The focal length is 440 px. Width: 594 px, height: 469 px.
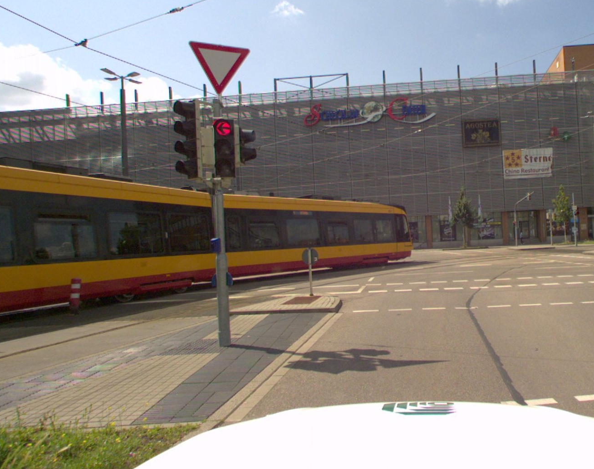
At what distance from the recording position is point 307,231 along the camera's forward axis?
860 inches

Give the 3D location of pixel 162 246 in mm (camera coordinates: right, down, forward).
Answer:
(-4574, 431, 17890)

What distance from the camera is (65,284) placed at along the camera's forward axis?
12.0 metres

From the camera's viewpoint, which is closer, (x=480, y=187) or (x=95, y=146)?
(x=480, y=187)

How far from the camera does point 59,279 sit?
11.9 meters

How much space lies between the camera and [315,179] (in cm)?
6438

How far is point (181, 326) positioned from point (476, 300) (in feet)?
19.8

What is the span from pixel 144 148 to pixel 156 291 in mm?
61996

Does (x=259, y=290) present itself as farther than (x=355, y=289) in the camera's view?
Yes

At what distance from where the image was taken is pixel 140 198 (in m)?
14.1

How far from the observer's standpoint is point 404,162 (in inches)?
2383

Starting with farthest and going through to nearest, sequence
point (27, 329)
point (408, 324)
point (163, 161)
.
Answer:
point (163, 161)
point (27, 329)
point (408, 324)

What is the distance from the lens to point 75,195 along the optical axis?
490 inches

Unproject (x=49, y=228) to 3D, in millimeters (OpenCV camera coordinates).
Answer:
(-5288, -132, 11722)

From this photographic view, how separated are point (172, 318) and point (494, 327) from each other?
6.34 metres

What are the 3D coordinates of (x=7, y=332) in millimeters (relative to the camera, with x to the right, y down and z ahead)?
(-5109, 1798, 9835)

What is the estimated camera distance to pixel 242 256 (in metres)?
17.4

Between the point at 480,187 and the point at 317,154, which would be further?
the point at 317,154

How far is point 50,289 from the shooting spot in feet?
38.5

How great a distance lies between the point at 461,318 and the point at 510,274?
808 centimetres

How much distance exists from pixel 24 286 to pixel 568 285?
12.8m

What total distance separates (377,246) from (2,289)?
15.2 metres

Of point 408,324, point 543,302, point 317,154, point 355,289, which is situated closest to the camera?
point 408,324
